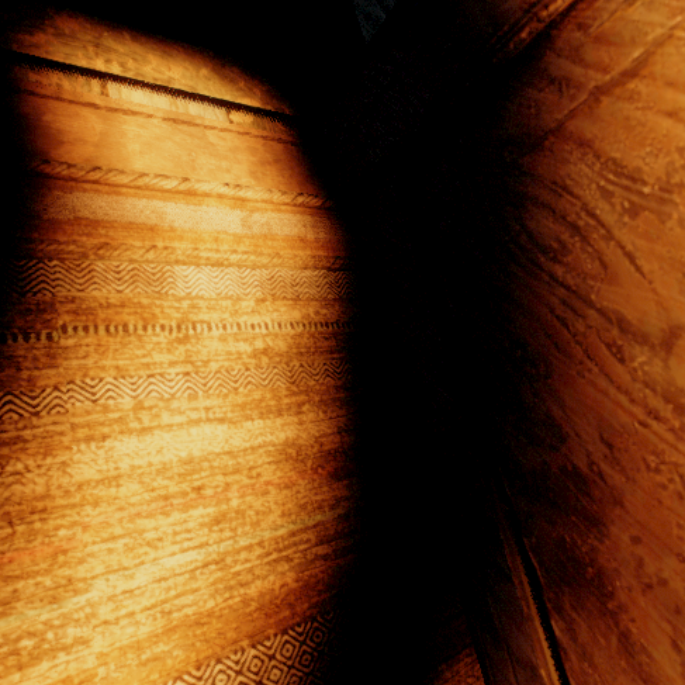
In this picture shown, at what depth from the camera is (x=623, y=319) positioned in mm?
651

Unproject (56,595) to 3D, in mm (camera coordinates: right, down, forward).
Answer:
(-373, 329, 542)

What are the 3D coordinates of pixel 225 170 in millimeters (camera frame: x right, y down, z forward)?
(-258, -369, 957)

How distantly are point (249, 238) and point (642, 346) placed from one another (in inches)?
26.5

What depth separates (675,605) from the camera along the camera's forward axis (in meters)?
0.62

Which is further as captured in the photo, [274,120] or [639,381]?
[274,120]

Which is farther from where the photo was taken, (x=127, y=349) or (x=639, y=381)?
(x=127, y=349)

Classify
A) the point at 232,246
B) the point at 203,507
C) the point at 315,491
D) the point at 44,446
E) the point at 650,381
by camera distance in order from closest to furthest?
the point at 44,446, the point at 650,381, the point at 203,507, the point at 315,491, the point at 232,246

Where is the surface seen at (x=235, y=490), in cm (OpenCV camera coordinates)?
(-18, 24, 72)

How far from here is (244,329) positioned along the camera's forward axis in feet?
2.70

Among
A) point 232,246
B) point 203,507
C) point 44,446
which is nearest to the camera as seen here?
point 44,446

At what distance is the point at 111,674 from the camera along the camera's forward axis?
1.80ft

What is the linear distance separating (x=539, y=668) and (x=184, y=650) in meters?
0.59

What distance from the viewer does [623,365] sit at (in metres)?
0.65

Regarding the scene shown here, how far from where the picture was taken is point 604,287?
668mm

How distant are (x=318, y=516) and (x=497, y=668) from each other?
0.44 m

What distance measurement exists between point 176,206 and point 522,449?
75cm

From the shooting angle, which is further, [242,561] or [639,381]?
[242,561]

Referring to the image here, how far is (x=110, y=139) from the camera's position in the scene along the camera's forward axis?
825 millimetres

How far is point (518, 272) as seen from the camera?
77 centimetres

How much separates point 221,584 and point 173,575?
0.25 ft

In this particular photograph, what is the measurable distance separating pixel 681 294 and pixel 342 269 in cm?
60

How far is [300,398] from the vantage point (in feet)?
2.77
